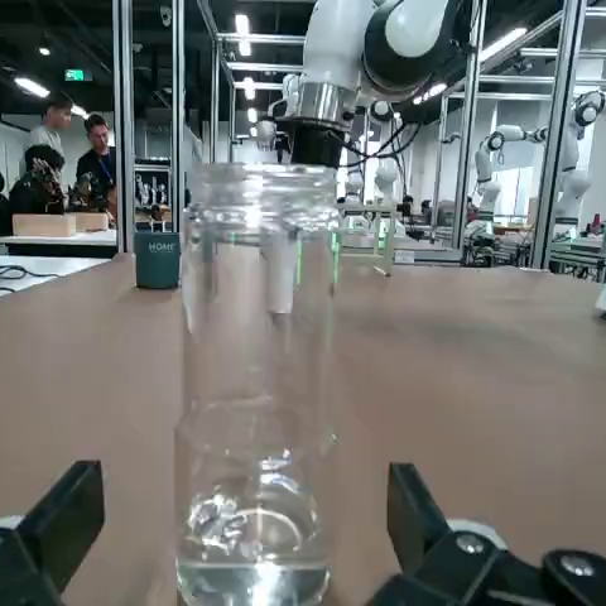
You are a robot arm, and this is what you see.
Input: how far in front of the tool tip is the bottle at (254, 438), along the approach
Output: 1.1 cm
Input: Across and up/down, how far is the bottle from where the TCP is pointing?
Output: 0.1 cm to the right, 0.6 cm up
